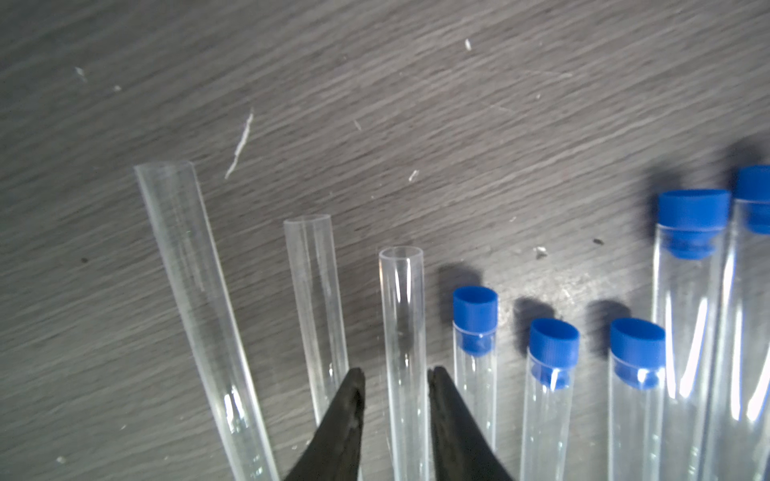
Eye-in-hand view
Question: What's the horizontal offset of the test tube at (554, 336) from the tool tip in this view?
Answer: 2.2 inches to the right

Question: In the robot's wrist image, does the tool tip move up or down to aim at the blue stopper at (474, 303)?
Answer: up

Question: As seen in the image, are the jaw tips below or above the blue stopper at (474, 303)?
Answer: below

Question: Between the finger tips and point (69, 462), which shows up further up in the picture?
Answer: the finger tips

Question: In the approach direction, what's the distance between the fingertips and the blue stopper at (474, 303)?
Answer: 0.3 inches

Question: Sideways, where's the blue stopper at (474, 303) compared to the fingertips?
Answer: 1.1 inches to the right

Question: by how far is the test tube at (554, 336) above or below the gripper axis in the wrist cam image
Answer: 0.7 inches up

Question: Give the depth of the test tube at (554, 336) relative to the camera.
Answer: 3.6 inches

